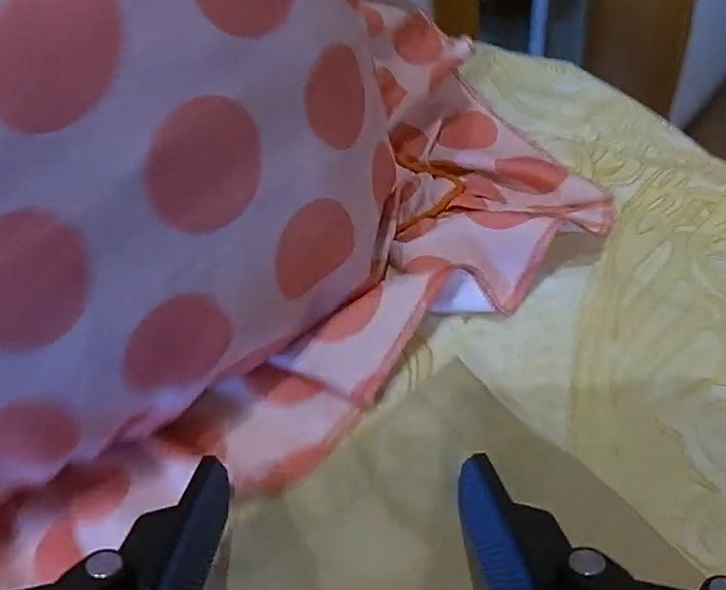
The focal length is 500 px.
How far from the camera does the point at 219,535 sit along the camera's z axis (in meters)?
0.094

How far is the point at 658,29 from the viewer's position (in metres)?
1.037

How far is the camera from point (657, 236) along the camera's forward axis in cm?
15.6

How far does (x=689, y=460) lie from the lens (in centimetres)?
10.5

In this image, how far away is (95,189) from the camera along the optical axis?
7.2cm

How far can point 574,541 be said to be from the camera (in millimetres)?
99

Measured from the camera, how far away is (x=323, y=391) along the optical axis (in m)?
0.132

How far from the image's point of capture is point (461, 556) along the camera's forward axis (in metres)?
0.102

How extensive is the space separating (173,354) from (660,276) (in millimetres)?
146

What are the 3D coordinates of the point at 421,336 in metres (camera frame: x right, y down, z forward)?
(0.017, 0.012, 0.142)

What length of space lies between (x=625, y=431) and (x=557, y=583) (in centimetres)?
6.2

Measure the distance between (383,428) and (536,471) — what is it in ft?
0.135

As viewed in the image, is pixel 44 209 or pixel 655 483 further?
pixel 655 483

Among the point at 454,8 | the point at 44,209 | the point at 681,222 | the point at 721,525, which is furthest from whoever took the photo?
the point at 454,8

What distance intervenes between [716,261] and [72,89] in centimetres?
19.1

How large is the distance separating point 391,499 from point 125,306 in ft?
0.246

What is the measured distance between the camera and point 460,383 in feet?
0.433

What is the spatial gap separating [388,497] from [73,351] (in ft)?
0.257

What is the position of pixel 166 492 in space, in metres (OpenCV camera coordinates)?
(-0.049, 0.049, 0.111)

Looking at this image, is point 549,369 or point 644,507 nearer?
point 644,507

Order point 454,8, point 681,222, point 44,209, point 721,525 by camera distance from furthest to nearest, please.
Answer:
point 454,8
point 681,222
point 721,525
point 44,209

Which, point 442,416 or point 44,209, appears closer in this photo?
point 44,209

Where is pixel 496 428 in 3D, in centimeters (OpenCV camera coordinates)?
(3.5, 3.4, 12.3)
